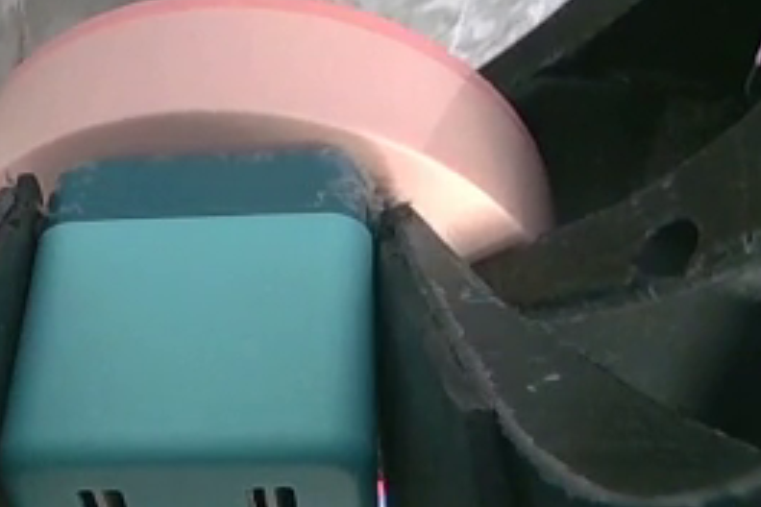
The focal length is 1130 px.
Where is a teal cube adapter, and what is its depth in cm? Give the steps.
Pixel: (194, 404)
Edge pixels: (18, 360), (370, 360)
Size in pixels = 370 - 18 = 352 px
True size ~ 3.8 cm
Distance = focal length * true size / size in pixels = 1130 * 3.8 / 352 = 12.2 cm
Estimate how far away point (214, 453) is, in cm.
11.2
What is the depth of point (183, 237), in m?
0.131
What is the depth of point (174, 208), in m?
0.135
